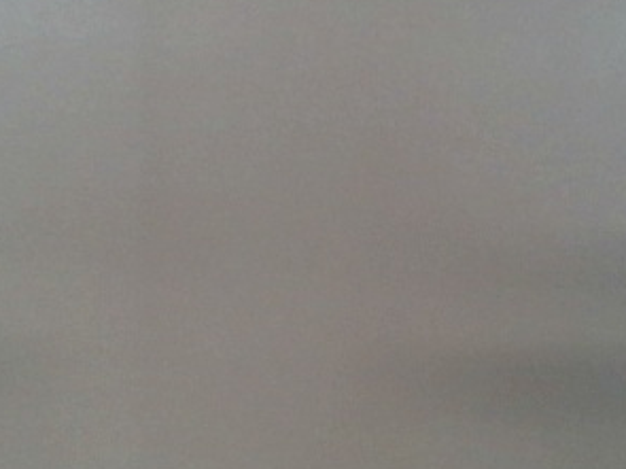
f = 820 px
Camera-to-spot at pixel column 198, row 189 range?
55.4 cm
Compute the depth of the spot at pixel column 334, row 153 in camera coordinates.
55.0 cm
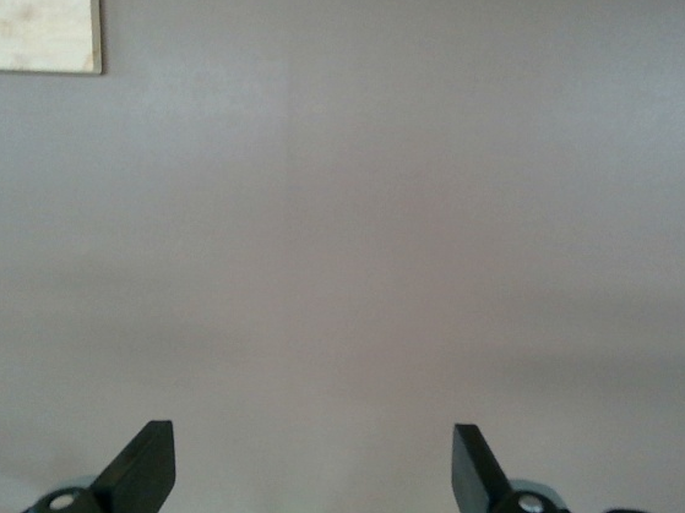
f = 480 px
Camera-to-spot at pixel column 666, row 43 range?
49.9 cm
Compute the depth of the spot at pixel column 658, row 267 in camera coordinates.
54.2 cm
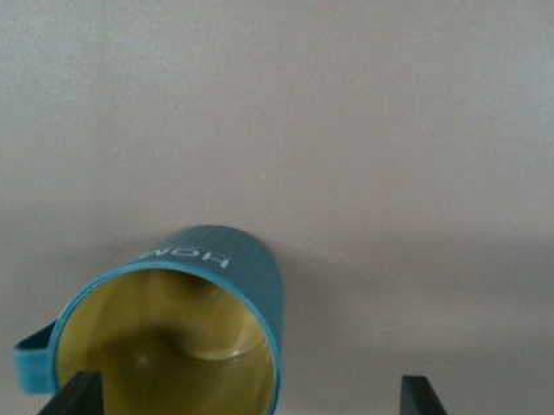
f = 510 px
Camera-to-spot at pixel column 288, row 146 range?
26.0 cm
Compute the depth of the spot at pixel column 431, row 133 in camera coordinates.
25.5 cm
